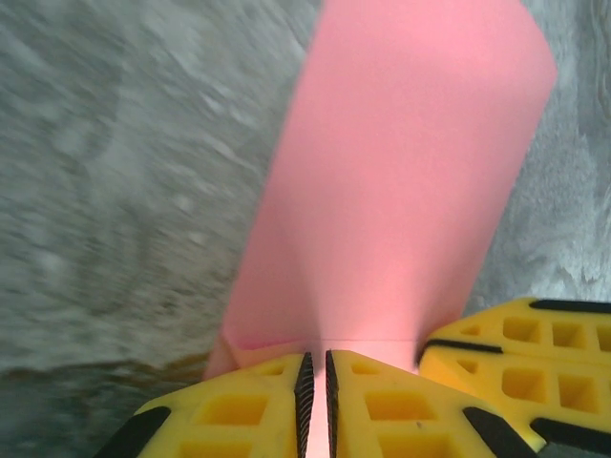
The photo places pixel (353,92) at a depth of 78 mm.
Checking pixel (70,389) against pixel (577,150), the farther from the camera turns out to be pixel (577,150).
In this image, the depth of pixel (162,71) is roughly 56 mm.
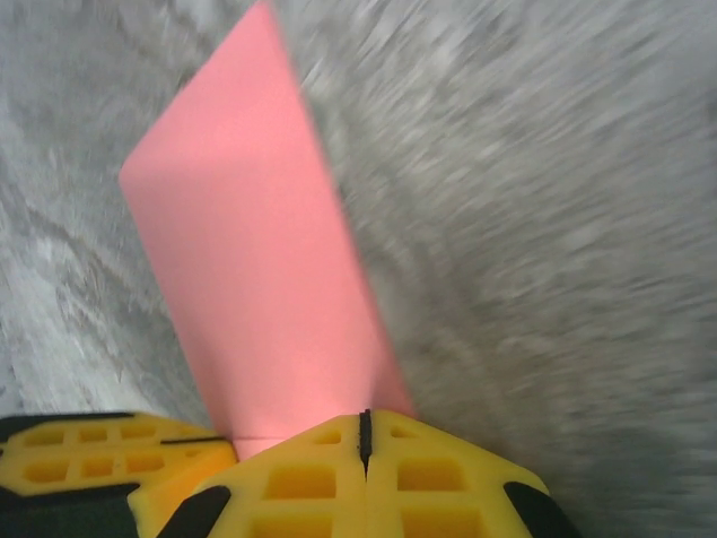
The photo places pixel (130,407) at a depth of 223 mm.
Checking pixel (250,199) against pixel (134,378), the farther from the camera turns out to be pixel (134,378).
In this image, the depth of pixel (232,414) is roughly 143 mm.
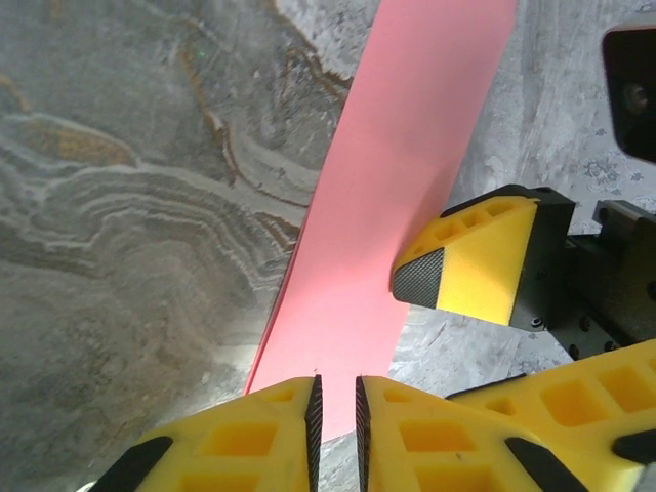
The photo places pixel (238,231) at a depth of 87 mm.
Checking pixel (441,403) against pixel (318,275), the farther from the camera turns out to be pixel (318,275).
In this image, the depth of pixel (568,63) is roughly 320 mm.
